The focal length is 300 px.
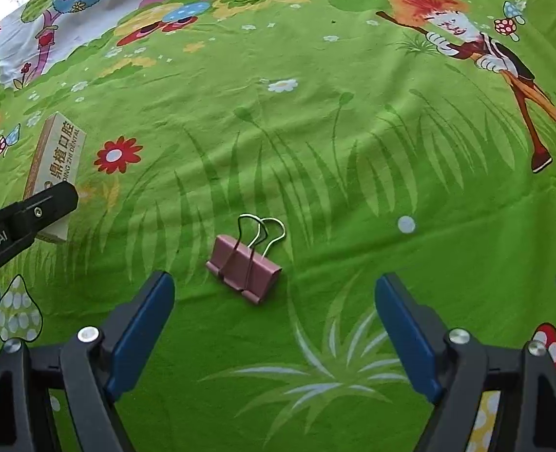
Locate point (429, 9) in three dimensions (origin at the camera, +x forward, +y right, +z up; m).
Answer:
(0.231, 0.168, 0.229)

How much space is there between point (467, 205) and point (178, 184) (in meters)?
0.17

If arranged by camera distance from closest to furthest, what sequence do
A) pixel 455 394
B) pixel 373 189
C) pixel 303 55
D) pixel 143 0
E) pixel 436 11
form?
pixel 455 394
pixel 373 189
pixel 303 55
pixel 436 11
pixel 143 0

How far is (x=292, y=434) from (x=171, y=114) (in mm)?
207

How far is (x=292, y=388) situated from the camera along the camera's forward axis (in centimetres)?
12.4

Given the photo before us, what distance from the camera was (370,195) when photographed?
0.508 feet

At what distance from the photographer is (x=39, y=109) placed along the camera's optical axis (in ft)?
0.72

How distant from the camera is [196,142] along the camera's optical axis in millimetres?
179

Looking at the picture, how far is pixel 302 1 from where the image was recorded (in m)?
0.24

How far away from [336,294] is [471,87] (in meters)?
0.19

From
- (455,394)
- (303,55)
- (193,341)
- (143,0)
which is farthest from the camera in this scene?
(143,0)

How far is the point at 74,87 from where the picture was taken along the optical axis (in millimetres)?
225

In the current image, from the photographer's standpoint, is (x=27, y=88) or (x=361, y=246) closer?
(x=361, y=246)

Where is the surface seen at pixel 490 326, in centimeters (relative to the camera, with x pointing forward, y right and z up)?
(12.2, 11.0, -5.6)

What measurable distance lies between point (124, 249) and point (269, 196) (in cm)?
8.8

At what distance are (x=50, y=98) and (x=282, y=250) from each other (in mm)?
288

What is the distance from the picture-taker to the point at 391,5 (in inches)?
9.19

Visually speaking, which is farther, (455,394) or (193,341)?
(193,341)

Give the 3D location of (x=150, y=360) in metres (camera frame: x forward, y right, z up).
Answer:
(0.132, -0.064, -0.070)

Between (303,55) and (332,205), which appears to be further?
(303,55)

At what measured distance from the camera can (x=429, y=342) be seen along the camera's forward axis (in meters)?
0.07

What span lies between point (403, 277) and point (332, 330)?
4.3 centimetres

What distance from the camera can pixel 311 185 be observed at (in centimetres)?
15.9
